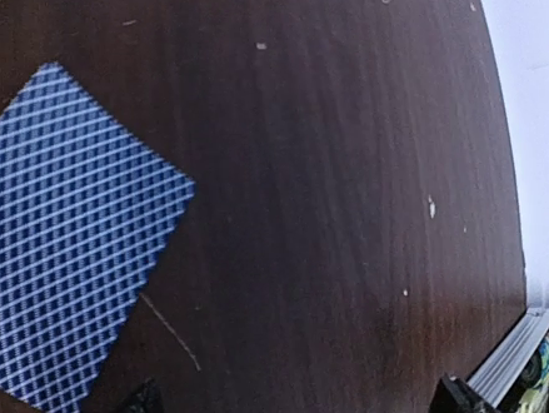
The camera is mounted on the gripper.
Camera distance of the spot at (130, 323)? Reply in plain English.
The spot at (130, 323) has a depth from the camera of 122 mm.
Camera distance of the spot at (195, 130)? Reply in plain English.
The spot at (195, 130) has a depth from the camera of 141 mm.
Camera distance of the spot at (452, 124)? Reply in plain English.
The spot at (452, 124) has a depth from the camera of 266 mm.
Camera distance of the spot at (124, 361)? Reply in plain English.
The spot at (124, 361) has a depth from the camera of 120 mm.
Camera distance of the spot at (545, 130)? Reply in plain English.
The spot at (545, 130) has a depth from the camera of 348 mm.
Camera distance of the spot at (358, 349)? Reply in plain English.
The spot at (358, 349) has a depth from the camera of 190 mm.
